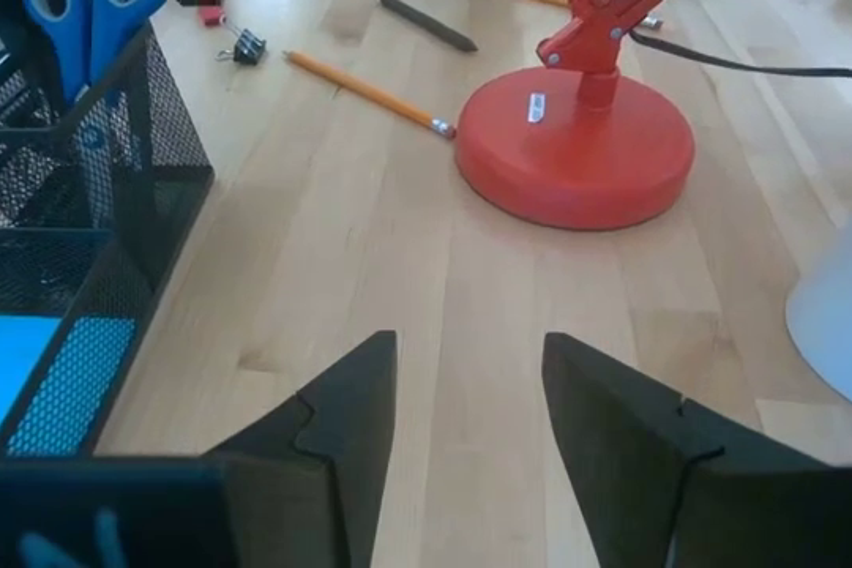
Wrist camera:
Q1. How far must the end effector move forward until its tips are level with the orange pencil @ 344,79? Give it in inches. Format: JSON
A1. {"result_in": 13.2}

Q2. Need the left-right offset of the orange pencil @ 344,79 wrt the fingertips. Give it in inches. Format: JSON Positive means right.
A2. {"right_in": -2.8}

